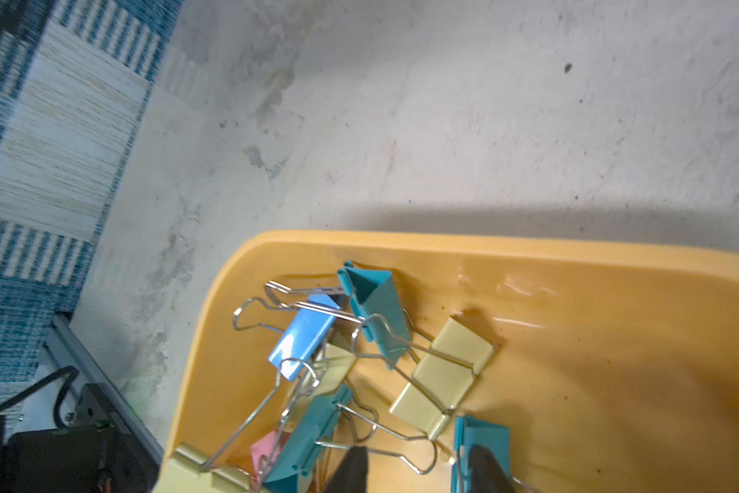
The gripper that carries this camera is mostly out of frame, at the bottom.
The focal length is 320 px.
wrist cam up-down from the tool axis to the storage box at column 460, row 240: up: 2 inches
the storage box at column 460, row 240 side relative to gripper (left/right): right
